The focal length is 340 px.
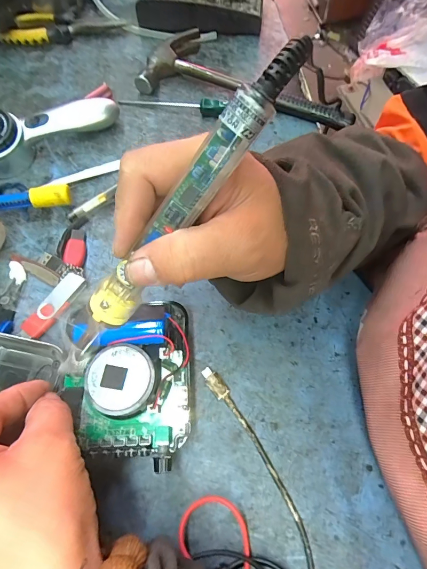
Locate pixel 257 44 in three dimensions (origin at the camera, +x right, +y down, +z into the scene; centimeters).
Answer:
(5.8, -31.4, 45.0)

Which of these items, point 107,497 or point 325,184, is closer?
point 325,184

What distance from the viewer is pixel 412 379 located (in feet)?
0.587

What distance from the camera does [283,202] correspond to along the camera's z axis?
7.44 inches

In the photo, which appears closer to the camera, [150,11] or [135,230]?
[135,230]

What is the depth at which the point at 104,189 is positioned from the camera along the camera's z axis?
0.356 meters

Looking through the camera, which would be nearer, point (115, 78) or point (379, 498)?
point (379, 498)

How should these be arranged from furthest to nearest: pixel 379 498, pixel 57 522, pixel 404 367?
pixel 379 498 > pixel 404 367 > pixel 57 522

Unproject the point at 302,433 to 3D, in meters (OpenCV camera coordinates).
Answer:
(0.067, 0.113, 0.261)

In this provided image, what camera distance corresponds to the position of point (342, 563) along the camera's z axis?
9.05 inches

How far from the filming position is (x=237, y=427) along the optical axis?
0.864ft

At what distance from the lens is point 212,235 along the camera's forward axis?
0.549ft

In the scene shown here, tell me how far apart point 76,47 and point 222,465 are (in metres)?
0.520

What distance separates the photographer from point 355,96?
4.161ft

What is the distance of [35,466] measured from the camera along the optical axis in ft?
0.545

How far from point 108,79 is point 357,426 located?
461 mm

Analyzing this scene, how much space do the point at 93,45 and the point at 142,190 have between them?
0.402m

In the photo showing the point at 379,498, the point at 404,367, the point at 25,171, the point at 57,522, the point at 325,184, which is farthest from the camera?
the point at 25,171

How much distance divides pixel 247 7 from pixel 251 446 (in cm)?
54.9

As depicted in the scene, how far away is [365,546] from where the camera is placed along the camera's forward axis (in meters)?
0.233

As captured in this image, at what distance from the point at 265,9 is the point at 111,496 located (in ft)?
1.960

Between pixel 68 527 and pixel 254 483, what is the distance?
5.48 inches

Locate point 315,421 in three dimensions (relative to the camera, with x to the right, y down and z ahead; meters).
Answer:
(0.079, 0.105, 0.265)
